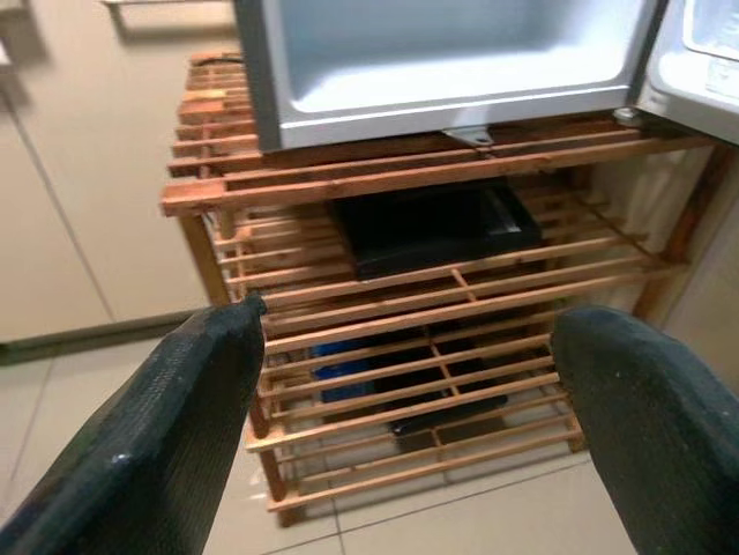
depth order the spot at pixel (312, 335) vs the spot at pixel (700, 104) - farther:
the spot at pixel (312, 335)
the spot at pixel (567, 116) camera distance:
19.9 in
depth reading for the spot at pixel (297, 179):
16.4 in
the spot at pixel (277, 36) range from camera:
14.8 in
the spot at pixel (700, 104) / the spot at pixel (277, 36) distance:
14.1 in
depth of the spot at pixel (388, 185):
16.6 in
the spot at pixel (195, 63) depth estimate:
27.7 in
